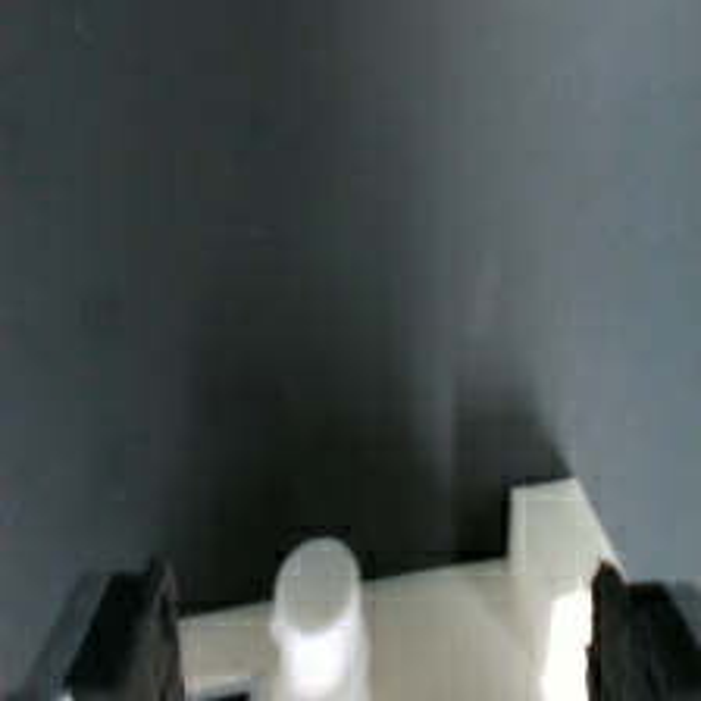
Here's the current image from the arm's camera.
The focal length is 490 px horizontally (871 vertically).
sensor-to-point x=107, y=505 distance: 14.1 cm.
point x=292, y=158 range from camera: 12.4 cm.
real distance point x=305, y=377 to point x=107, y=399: 5.3 cm.
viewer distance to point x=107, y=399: 13.4 cm.
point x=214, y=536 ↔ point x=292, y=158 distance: 6.8 cm.
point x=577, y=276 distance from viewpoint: 14.0 cm.
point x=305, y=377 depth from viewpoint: 13.8 cm.
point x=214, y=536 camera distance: 14.6 cm.
